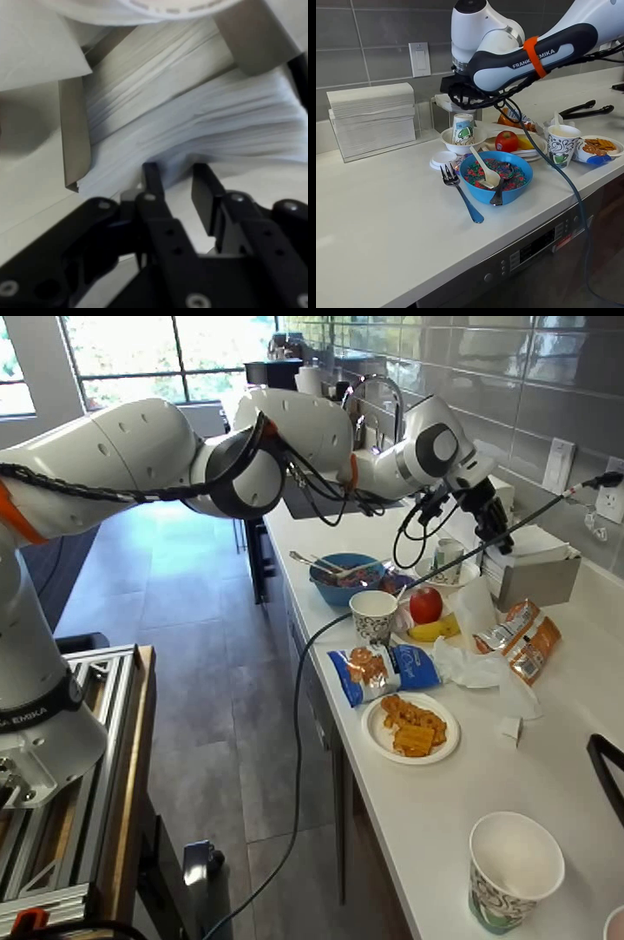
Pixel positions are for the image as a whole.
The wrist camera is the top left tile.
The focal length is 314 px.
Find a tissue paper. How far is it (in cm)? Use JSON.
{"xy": [151, 132], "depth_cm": 16.6}
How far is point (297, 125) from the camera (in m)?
0.13
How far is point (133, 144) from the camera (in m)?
0.17
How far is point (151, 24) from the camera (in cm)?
21.0
